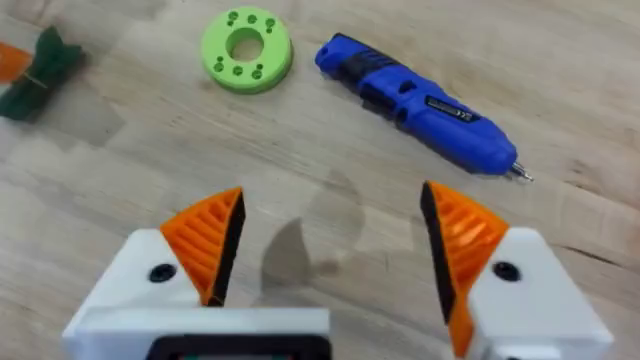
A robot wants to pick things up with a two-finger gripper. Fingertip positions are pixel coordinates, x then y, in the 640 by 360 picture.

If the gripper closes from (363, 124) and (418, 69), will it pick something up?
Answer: Yes

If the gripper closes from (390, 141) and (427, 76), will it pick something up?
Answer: Yes

